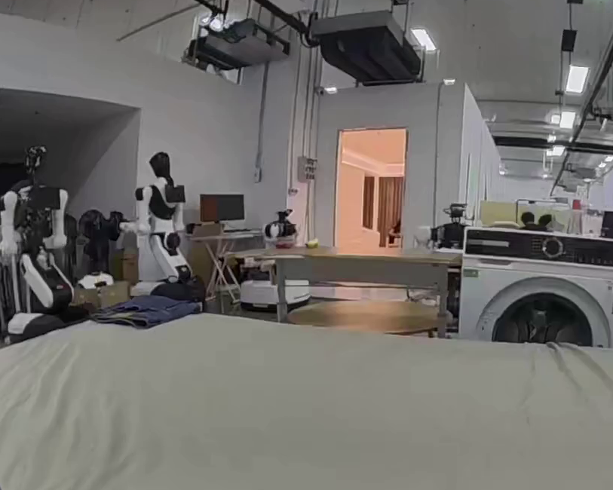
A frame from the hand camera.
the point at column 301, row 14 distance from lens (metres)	6.01
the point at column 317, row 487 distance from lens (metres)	0.39
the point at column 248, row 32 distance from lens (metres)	5.51
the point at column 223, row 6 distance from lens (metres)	5.41
